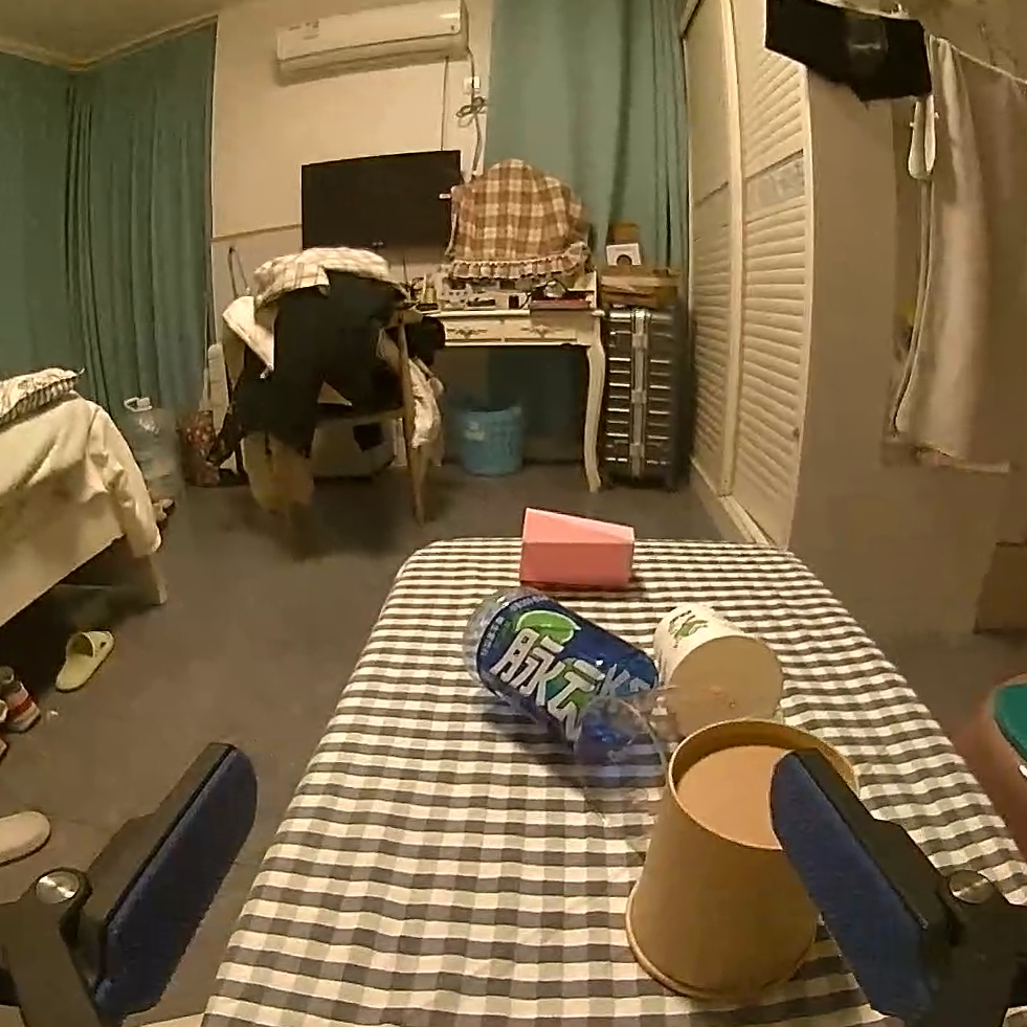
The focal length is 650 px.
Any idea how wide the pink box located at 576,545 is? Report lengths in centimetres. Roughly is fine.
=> 6 cm
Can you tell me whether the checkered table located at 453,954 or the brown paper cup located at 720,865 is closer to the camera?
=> the brown paper cup
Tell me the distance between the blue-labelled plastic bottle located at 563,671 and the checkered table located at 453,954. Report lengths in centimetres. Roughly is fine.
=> 16 cm
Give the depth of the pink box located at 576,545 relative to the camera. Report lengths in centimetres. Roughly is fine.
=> 53 cm
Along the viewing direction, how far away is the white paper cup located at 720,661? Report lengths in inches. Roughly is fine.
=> 13 in
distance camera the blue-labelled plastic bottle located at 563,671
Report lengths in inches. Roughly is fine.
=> 13 in
